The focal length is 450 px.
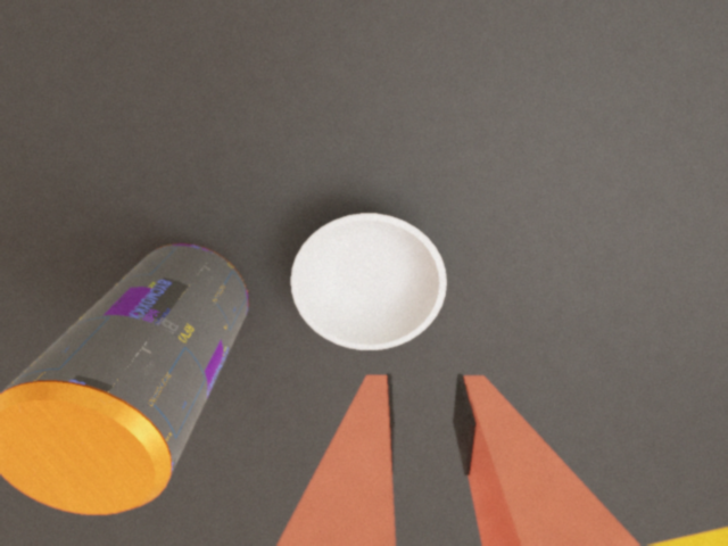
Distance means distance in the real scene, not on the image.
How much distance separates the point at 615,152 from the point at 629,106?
22 mm

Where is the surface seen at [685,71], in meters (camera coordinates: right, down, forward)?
(0.149, -0.094, 0.207)

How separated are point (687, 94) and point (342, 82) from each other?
164 millimetres

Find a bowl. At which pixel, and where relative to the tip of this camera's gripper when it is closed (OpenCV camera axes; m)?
(369, 281), offset (-0.013, -0.028, 0.139)

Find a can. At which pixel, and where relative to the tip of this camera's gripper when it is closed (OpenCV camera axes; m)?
(123, 385), offset (-0.099, 0.006, 0.037)

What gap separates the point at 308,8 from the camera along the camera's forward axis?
19.9 cm

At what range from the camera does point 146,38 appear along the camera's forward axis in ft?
0.67

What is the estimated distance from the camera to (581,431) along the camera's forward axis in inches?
12.30

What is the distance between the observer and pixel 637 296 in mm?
262

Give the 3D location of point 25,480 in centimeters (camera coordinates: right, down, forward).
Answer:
(-12.4, 7.6, 16.3)

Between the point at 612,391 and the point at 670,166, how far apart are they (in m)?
0.15

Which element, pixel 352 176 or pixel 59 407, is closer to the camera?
pixel 59 407

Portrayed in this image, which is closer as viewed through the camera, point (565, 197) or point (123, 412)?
point (123, 412)

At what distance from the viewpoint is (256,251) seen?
0.833 ft

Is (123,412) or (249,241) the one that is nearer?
(123,412)

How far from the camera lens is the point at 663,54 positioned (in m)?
0.20

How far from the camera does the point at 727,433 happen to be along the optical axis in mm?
311

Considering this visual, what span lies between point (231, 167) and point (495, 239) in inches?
5.79

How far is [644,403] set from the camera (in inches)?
11.79
